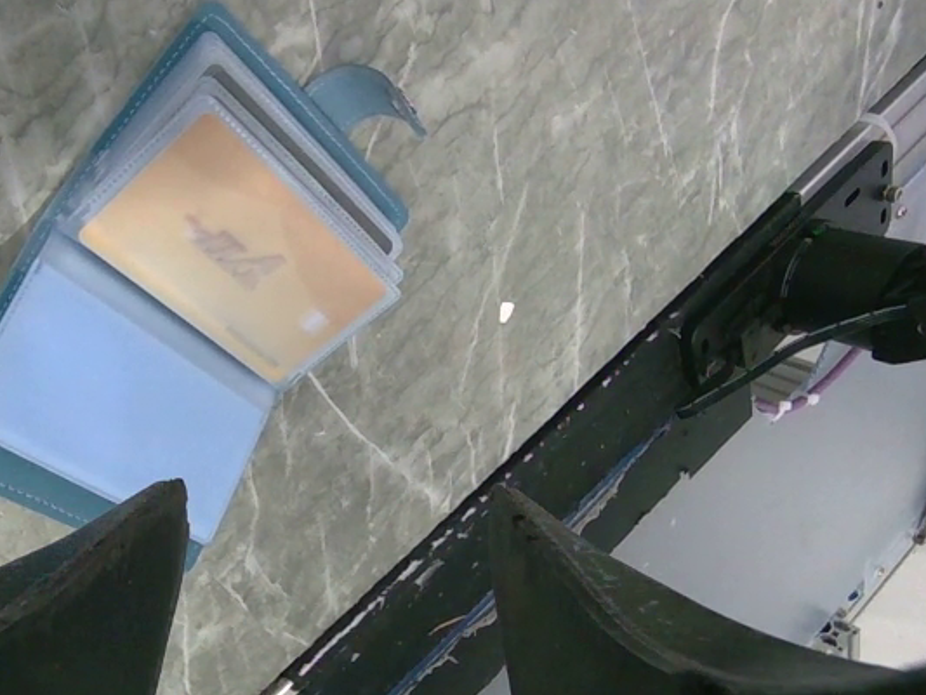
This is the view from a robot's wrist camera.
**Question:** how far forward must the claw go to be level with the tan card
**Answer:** 0.102 m.

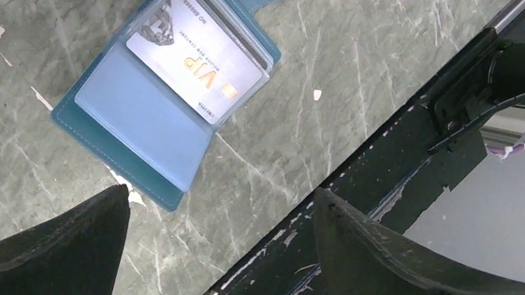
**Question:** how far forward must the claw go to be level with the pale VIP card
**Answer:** 0.149 m.

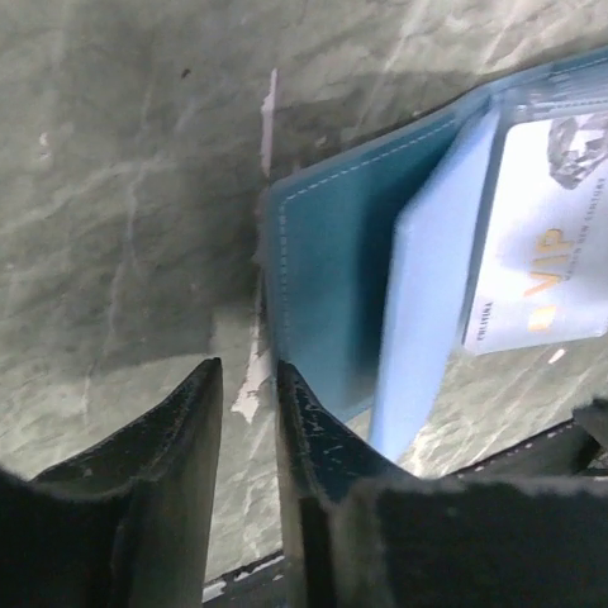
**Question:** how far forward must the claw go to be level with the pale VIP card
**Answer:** 0.049 m.

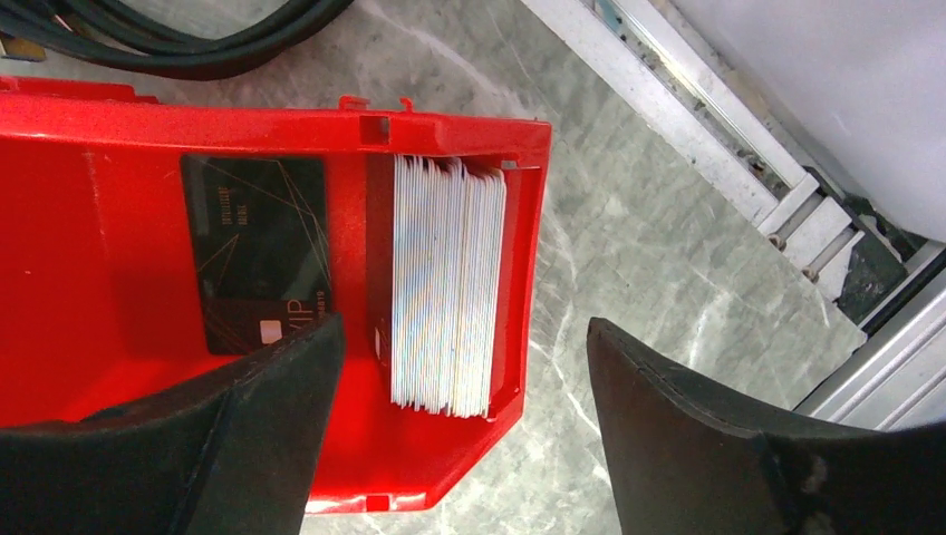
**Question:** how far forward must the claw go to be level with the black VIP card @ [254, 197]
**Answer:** 0.058 m.

